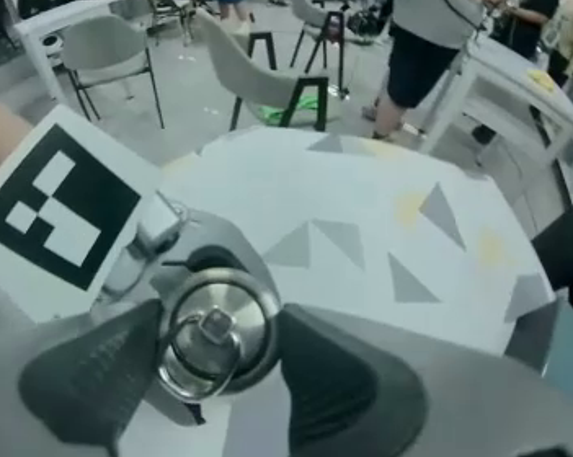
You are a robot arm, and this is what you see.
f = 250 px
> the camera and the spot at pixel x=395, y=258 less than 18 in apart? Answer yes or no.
Yes
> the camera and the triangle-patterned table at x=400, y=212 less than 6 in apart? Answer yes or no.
No
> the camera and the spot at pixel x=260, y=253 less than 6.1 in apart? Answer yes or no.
No
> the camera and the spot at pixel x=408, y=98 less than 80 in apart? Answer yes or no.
Yes
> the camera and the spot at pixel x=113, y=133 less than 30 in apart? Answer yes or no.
No
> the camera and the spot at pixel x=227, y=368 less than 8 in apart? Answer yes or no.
Yes
